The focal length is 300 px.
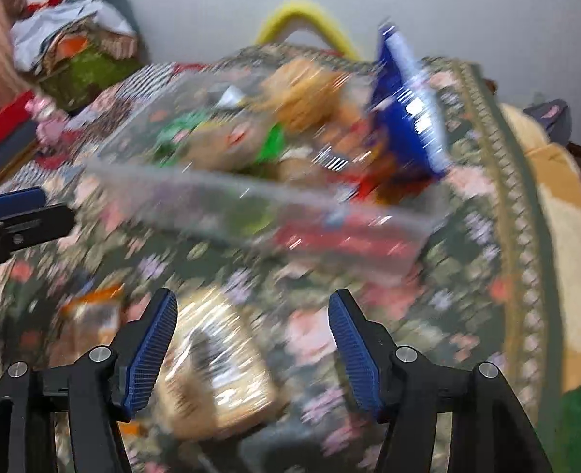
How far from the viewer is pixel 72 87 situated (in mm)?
1077

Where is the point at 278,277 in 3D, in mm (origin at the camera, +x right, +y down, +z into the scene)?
(-8, 27, 201)

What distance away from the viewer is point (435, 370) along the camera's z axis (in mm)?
72

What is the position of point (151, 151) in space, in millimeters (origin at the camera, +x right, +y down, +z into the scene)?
(-131, -81, 255)

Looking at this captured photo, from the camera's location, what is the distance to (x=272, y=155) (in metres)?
0.188

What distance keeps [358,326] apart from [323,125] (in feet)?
0.501

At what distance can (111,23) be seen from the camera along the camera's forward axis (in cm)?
100.6

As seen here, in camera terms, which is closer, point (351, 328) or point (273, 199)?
point (351, 328)

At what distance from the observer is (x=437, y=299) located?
181 mm

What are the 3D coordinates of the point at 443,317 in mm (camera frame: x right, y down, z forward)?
(101, 53, 172)

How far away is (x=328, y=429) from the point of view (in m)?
0.139

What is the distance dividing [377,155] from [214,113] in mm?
152

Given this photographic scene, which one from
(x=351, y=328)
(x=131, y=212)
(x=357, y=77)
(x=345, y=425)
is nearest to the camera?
(x=351, y=328)

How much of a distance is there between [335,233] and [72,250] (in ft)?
0.821

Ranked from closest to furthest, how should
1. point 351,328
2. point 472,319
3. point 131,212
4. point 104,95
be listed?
point 351,328 < point 472,319 < point 131,212 < point 104,95

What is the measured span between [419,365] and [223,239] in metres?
0.172

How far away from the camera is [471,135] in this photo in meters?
0.299

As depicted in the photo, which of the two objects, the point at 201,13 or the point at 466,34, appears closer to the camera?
the point at 466,34

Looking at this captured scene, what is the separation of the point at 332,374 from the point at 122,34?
5.458 ft

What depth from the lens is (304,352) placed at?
16.6cm

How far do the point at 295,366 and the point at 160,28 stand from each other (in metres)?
1.724

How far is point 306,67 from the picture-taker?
19.5 centimetres

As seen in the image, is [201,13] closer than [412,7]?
No
